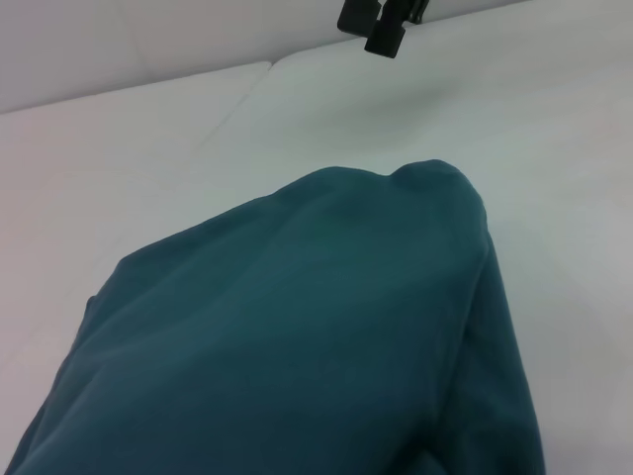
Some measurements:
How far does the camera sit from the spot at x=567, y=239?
Approximately 30.9 centimeters
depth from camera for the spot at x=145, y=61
Approximately 80.2 centimeters
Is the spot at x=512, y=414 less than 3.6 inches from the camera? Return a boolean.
False
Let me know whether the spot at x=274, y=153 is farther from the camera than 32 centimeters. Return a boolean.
True
